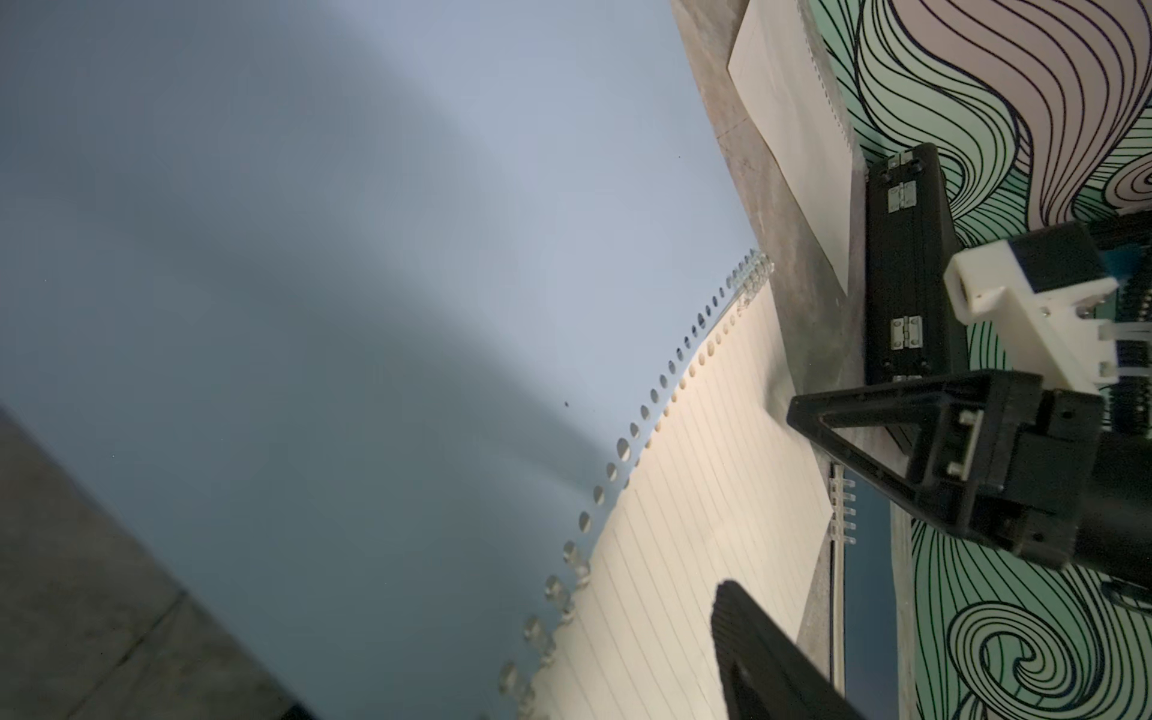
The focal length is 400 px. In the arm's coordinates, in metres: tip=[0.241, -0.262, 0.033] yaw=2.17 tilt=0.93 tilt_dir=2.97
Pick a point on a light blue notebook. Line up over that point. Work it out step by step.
Light blue notebook: pixel (378, 238)
Going straight down, the gripper lands at: (511, 568)
Gap right in the picture ≈ -0.040 m
Gap up in the picture ≈ 0.077 m
Picture right, in the arm's axes = (cos(yaw), sin(yaw)) = (cos(2.17), sin(2.17)) = (-0.564, 0.826)
Picture up, in the arm's axes = (-sin(yaw), cos(yaw)) = (-0.826, -0.564)
Move = gap right × picture right + gap up × picture up = -0.040 × (-0.564, 0.826) + 0.077 × (-0.826, -0.564) = (-0.041, -0.076) m
Target = tip + move = (0.241, -0.262) + (-0.041, -0.076) = (0.200, -0.338) m
Distance to move = √((-0.041)² + (-0.076)²) = 0.086 m
Lined up before the move (within 0.02 m)? 0.086 ≥ 0.02, so no
